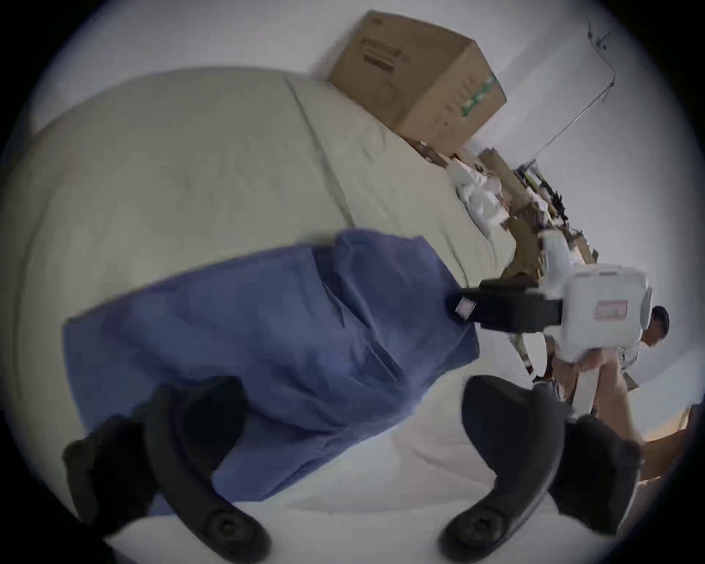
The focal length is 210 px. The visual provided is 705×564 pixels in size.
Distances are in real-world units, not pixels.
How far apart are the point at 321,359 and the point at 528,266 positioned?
1.362 meters

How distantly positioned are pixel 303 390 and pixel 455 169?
0.836m

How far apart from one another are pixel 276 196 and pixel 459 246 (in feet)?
1.156

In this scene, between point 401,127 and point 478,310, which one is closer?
point 478,310

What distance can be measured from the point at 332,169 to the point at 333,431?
33.4 centimetres

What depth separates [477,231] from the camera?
0.509m

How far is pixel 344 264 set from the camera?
0.625ft

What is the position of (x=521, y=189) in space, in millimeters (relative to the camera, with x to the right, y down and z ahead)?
(1256, -698, 1115)

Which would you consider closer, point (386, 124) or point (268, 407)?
point (268, 407)

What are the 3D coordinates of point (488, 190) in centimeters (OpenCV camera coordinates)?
(50.7, -34.6, 62.4)

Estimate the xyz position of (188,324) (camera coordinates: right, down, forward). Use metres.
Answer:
(-0.115, 0.029, 0.115)

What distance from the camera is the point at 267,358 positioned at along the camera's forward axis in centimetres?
13.1

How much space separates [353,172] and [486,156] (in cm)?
159.2

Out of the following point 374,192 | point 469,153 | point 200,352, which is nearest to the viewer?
point 200,352

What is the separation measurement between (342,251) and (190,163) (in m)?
0.226

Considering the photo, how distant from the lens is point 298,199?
23.4 centimetres

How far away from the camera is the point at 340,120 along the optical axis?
0.435 metres

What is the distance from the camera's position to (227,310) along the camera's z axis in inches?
5.22

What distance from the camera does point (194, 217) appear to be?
16.1 centimetres

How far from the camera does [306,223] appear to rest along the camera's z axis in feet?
0.729

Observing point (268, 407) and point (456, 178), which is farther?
point (456, 178)

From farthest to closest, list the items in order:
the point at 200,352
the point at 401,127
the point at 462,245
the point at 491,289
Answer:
the point at 401,127 → the point at 462,245 → the point at 491,289 → the point at 200,352

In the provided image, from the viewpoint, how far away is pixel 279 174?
0.785 ft
